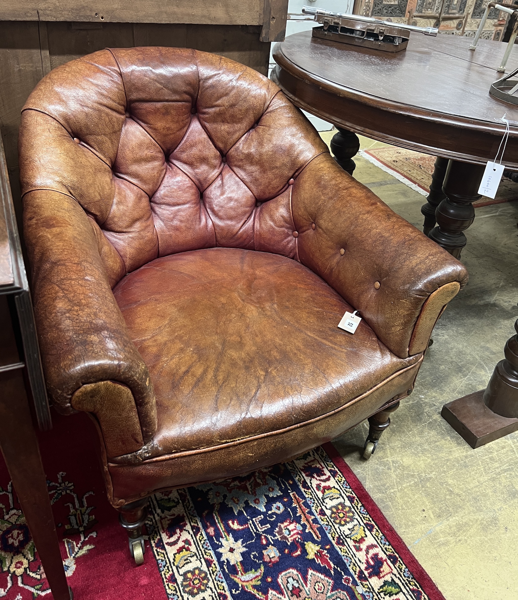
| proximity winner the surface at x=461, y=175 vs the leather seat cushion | leather seat cushion |
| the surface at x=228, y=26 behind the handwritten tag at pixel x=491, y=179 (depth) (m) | 0.29 |
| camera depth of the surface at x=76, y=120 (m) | 1.53 |
